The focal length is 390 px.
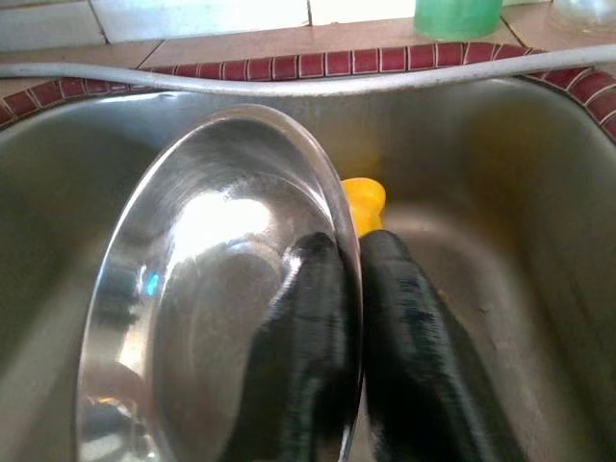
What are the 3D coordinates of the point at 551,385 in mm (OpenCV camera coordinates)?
(151, 100, 235)

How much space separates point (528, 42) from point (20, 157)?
38.1 centimetres

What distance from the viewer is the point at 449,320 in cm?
6.5

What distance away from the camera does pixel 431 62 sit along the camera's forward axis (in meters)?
0.269

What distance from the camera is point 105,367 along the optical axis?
0.179m

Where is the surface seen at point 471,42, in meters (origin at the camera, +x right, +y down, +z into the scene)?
(0.118, -0.132, 0.273)

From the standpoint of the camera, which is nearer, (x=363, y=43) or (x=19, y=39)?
(x=363, y=43)

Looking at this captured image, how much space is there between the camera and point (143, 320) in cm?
18.9

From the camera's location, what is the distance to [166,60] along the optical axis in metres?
0.313

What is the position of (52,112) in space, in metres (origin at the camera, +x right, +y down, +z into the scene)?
(-0.201, -0.089, 0.297)

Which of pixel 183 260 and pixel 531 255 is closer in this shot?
pixel 183 260

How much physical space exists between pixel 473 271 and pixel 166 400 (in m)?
0.249

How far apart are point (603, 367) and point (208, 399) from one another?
204 mm

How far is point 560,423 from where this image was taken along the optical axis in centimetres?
22.2

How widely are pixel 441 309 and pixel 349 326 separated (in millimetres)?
16

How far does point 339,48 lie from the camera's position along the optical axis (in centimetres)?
29.3

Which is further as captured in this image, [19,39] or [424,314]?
[19,39]

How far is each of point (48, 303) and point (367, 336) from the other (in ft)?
1.120

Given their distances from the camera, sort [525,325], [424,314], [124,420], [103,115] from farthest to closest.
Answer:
1. [103,115]
2. [525,325]
3. [124,420]
4. [424,314]

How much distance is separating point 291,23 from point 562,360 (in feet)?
1.077

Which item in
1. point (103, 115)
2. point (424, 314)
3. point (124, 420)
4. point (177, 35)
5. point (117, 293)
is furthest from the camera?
point (177, 35)

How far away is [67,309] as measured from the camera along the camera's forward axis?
0.326 metres

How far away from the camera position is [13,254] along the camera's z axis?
0.292 m
